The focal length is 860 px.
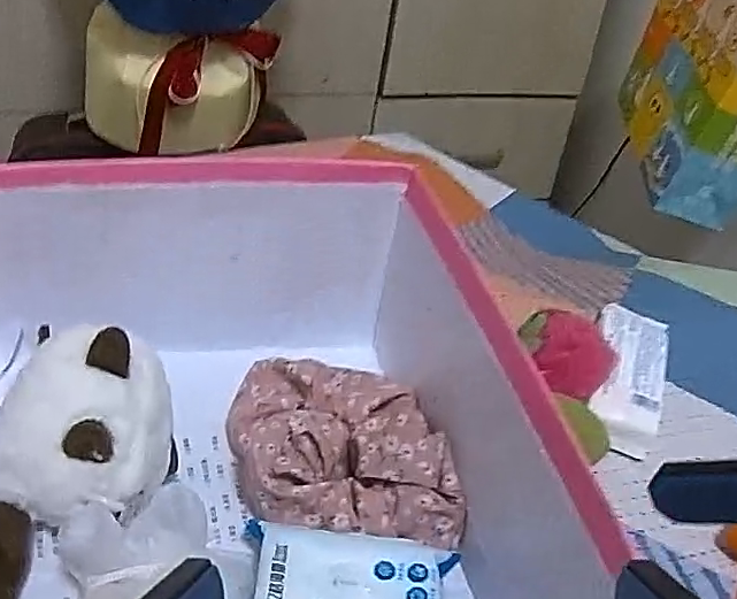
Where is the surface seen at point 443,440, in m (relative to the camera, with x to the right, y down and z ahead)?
(0.030, 0.057, 0.348)

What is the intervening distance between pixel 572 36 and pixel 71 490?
1.121 meters

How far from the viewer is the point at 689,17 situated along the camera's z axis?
92.3cm

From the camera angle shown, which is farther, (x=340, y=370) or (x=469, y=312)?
(x=340, y=370)

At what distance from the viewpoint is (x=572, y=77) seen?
4.170ft

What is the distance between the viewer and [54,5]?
0.929m

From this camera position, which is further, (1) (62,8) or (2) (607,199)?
(2) (607,199)

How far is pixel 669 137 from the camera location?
930 millimetres

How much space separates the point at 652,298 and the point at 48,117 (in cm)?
72.9

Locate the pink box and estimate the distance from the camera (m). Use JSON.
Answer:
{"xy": [514, 354], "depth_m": 0.297}

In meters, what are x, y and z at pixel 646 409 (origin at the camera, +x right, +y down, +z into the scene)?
(0.144, 0.056, 0.429)

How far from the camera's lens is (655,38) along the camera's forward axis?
1009 millimetres

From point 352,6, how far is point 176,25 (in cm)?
36.5

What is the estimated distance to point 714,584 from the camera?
364mm

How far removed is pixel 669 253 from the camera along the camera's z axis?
114.9 cm

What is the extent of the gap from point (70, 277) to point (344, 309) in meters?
0.135

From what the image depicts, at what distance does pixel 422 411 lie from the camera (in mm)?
378

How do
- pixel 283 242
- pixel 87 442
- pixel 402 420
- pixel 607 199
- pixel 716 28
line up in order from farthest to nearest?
pixel 607 199 > pixel 716 28 > pixel 283 242 > pixel 402 420 > pixel 87 442
